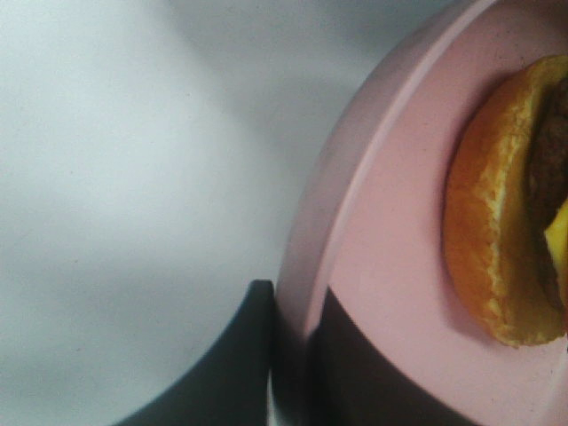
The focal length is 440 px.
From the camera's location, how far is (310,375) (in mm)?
92

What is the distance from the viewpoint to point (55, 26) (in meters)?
0.193

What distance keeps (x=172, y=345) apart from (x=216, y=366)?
0.194 metres

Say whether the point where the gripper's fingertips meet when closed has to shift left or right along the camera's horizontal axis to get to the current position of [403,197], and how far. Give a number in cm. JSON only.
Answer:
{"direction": "right", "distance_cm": 3.6}

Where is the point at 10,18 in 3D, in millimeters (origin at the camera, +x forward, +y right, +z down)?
(185, -113, -74)

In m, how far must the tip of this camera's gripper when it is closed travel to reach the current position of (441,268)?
0.058

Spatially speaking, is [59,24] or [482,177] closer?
[482,177]

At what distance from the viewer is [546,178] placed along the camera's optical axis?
0.126 meters

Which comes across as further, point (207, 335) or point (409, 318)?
point (207, 335)

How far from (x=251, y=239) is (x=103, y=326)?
91mm

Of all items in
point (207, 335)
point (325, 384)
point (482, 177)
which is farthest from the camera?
point (207, 335)

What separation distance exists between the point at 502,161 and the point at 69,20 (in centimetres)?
18.2

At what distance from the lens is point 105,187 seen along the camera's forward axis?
0.712 feet

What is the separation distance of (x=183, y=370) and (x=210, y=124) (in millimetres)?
144

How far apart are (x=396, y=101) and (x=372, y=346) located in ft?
0.156

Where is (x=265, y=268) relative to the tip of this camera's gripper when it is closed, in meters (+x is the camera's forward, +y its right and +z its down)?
(0.152, -0.011, 0.013)

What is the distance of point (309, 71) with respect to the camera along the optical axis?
255mm

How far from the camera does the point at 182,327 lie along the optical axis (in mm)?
254

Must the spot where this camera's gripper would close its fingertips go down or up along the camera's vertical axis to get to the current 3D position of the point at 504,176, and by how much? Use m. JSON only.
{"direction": "up", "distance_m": 0.037}

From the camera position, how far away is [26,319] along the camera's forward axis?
213 mm

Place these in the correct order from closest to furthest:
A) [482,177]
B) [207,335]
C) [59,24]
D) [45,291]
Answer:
[482,177]
[59,24]
[45,291]
[207,335]

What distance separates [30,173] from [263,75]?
0.124 meters

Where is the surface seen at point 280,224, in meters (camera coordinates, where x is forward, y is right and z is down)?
(0.270, -0.002, 0.017)

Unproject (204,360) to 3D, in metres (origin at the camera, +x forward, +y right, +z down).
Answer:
(0.078, -0.014, 0.029)

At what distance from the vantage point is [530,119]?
0.417 ft

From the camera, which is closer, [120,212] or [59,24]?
[59,24]

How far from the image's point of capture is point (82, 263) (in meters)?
0.220
